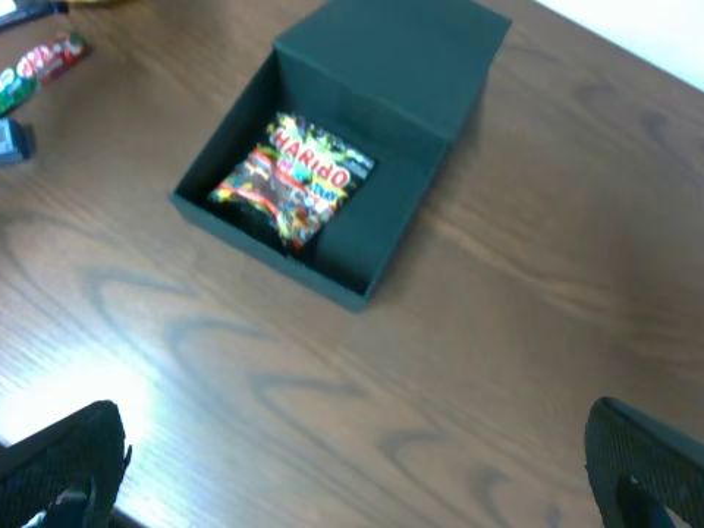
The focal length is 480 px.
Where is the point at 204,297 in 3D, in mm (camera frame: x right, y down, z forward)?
(-147, 33, 472)

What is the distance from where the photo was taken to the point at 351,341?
47.8 centimetres

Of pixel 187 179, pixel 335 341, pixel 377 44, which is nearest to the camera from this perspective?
pixel 187 179

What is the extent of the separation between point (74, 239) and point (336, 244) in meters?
0.264

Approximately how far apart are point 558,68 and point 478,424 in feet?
1.428

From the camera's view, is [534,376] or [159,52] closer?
[534,376]

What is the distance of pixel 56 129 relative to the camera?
495mm

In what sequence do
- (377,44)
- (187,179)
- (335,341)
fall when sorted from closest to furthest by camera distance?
(187,179) < (335,341) < (377,44)

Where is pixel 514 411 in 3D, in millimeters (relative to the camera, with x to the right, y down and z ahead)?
(163, 148, 480)

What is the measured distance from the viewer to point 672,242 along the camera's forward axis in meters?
0.545

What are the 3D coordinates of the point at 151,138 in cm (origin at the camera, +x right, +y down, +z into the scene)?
(-21.4, -13.4, 50.4)

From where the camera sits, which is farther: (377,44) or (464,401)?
(377,44)

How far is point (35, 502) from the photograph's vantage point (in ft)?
0.242

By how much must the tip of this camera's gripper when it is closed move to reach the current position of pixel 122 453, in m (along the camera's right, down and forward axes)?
(-0.047, 0.005, 0.003)

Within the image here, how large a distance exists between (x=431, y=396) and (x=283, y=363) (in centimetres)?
15.1

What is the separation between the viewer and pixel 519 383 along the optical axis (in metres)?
0.487

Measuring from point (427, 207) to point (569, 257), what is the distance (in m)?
0.167

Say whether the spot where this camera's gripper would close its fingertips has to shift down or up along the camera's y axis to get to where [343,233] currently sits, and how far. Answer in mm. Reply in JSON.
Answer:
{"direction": "up", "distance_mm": 66}

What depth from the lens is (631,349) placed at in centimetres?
50.9

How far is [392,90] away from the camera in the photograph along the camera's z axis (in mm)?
470

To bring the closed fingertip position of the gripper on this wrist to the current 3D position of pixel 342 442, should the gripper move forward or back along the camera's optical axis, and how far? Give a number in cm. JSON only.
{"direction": "forward", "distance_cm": 36.0}

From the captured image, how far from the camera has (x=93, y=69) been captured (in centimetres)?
51.5

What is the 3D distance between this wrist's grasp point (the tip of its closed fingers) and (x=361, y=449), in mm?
388

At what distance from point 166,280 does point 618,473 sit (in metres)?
0.454

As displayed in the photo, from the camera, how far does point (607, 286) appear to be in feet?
1.717

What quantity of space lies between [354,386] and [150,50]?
431 mm

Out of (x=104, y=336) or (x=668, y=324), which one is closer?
(x=104, y=336)
